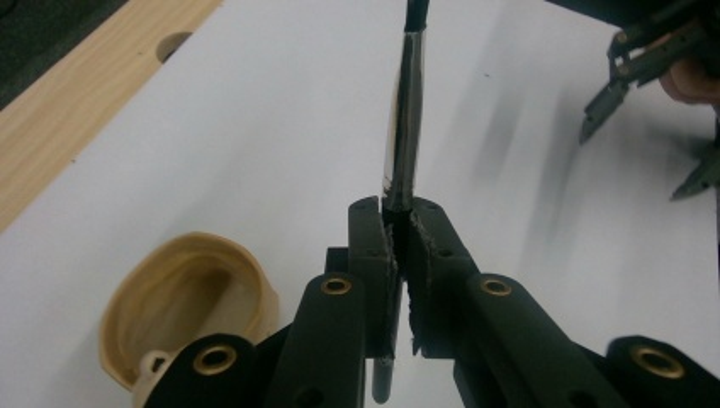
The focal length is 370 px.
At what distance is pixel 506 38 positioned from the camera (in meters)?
0.394

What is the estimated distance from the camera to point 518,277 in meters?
0.280

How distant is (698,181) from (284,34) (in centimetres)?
34.4

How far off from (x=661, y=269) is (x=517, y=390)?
1.103 ft

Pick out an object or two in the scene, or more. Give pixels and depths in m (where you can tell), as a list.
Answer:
- shiny dark stick (406, 109): 0.090 m
- hollow tan holder (187, 296)

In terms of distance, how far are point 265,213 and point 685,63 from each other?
1.052ft

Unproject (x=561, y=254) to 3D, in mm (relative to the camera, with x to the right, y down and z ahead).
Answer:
(161, 40, 294)

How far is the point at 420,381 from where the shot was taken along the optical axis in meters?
0.241

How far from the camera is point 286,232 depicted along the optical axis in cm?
27.3

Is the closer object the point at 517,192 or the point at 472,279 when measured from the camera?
the point at 472,279

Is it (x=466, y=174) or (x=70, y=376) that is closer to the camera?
(x=70, y=376)

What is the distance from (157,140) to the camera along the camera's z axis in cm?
29.2

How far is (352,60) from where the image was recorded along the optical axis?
35.3 centimetres

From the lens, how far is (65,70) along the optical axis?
0.333 m

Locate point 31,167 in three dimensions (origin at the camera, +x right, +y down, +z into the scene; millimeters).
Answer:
(-263, -29, 292)

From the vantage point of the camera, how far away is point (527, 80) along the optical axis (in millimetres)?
372

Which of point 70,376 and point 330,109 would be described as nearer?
point 70,376

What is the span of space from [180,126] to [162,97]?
0.035 metres
